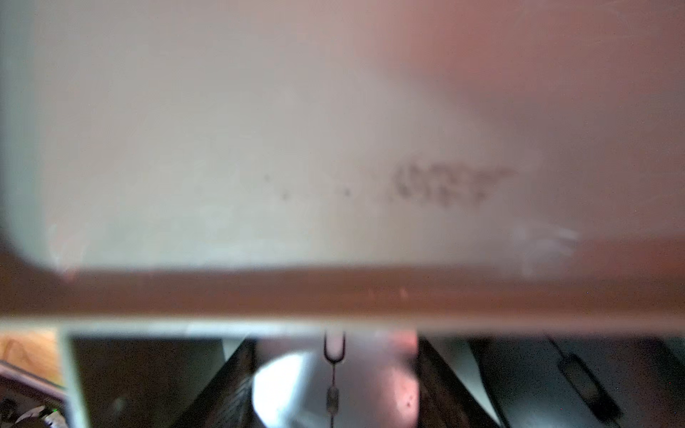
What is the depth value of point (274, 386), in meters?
Point (274, 386) lies at roughly 0.079 m from the camera.

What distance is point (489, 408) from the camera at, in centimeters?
Looking through the camera, point (489, 408) is about 11.3 cm away.

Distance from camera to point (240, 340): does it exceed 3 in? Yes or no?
yes

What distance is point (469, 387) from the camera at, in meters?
In this image, the depth of point (469, 387) is roughly 0.113 m.

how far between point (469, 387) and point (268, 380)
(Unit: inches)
The 3D distance between point (469, 387) and point (268, 380) comes to 3.8 in.

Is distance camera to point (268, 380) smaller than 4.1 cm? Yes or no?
no

